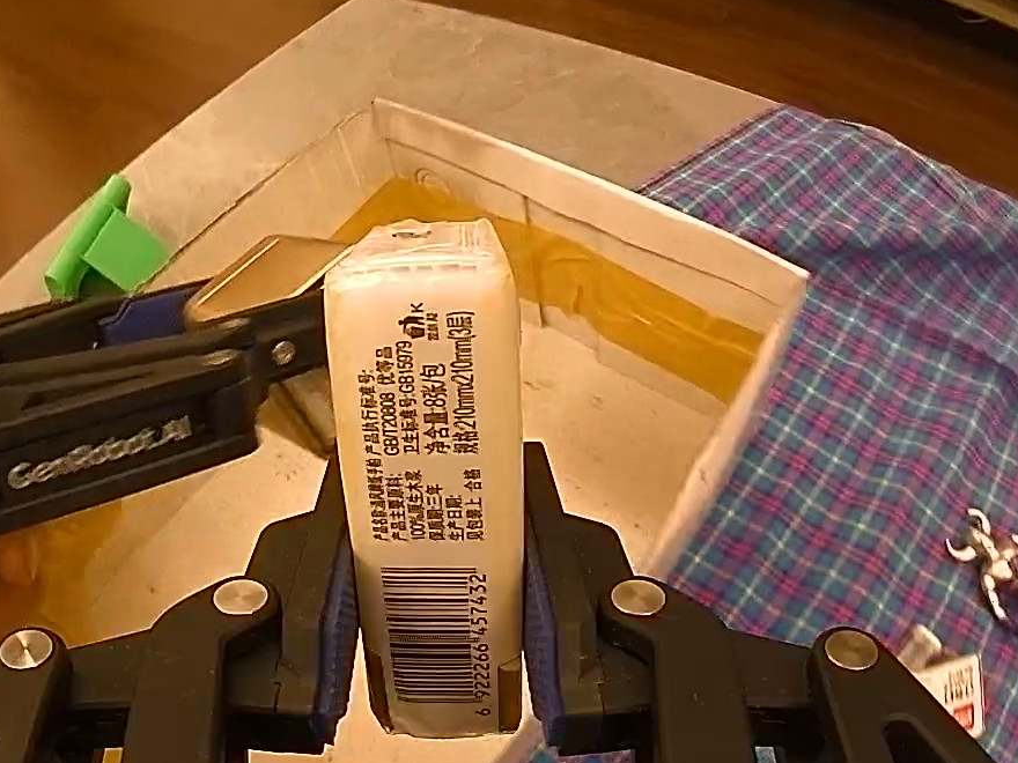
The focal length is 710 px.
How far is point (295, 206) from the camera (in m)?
0.345
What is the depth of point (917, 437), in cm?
28.8
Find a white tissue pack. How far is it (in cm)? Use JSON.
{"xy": [427, 419], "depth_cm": 8.4}
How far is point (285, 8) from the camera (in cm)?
178.7
